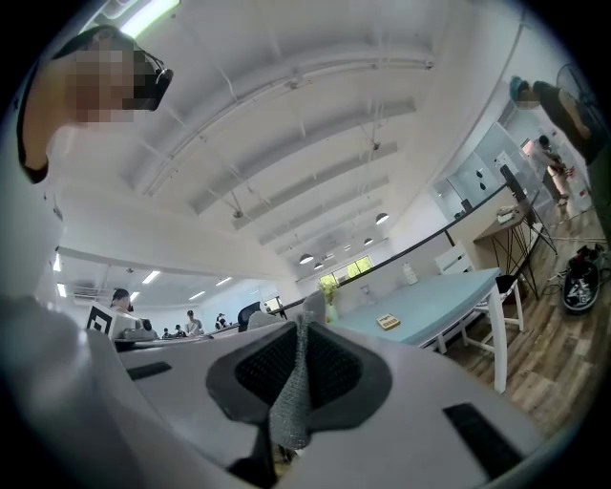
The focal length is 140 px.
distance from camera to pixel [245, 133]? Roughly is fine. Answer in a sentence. I'd say 2.0 metres.
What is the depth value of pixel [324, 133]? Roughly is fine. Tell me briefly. Estimated at 2.4 metres.
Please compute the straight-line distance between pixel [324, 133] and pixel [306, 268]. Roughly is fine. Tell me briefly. About 5.5 metres.
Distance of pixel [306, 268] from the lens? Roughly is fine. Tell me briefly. 6.8 metres.
